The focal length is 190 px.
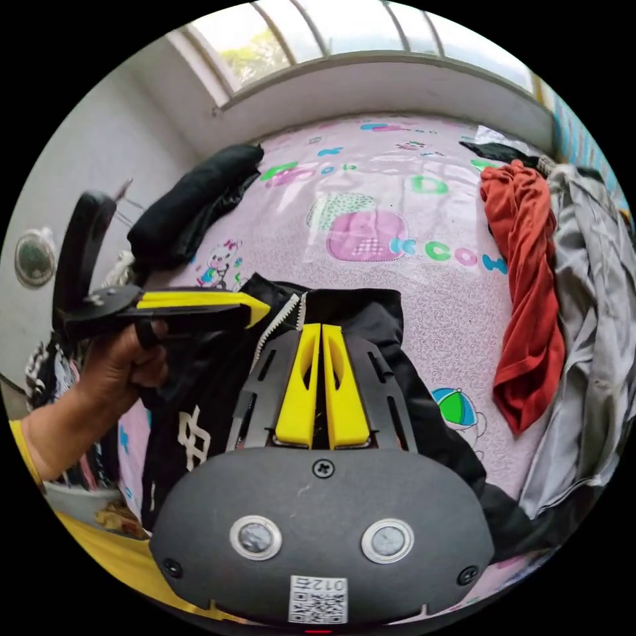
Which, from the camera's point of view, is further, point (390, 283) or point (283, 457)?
point (390, 283)

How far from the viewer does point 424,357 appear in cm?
18.7

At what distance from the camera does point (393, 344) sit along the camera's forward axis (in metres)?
0.167

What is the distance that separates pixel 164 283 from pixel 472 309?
2.387ft

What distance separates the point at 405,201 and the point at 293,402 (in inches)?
15.06

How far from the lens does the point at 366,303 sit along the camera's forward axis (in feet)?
0.644

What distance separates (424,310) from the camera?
0.206 m

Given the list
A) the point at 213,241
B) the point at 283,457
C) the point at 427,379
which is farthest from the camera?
the point at 213,241

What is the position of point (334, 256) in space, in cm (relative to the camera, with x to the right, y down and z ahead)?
(2.3, -10.3, 27.6)

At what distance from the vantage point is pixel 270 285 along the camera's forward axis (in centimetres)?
25.2

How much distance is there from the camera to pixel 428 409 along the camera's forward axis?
5.42 inches

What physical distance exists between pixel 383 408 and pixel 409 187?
426 millimetres

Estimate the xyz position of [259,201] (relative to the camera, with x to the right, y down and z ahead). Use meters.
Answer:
(-0.163, -0.332, 0.428)

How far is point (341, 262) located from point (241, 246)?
238mm

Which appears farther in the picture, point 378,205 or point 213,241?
point 213,241

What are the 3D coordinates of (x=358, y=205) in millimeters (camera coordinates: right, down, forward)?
(75, -225, 310)

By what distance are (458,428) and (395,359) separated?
0.114 m

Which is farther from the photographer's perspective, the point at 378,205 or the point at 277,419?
the point at 378,205

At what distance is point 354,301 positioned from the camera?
0.199m

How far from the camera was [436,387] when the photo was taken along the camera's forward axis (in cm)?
17.2

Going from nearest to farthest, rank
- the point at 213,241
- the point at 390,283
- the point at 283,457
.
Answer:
the point at 283,457, the point at 390,283, the point at 213,241

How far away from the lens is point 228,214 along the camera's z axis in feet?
1.515

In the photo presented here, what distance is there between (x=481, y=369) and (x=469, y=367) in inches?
0.69
